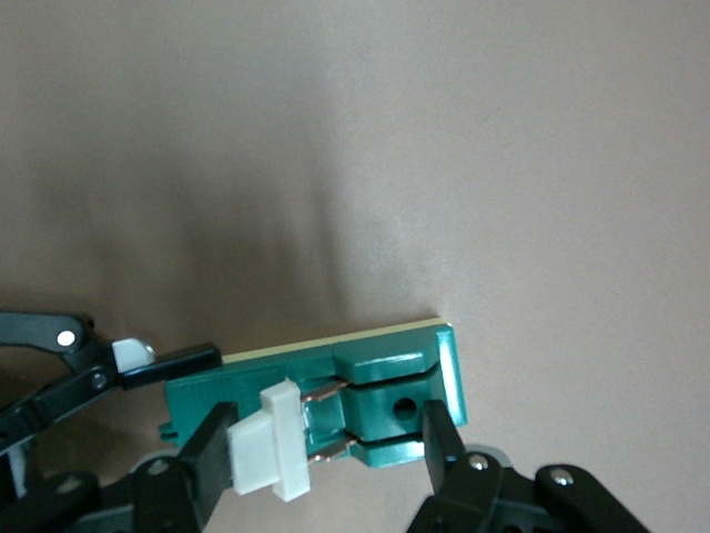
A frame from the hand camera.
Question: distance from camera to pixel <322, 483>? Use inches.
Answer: 8.0 inches.

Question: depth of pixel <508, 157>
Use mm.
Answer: 202 millimeters.

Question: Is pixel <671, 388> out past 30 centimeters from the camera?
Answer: No.

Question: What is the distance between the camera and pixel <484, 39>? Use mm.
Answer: 198 millimeters.

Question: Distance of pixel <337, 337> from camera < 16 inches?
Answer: Yes.

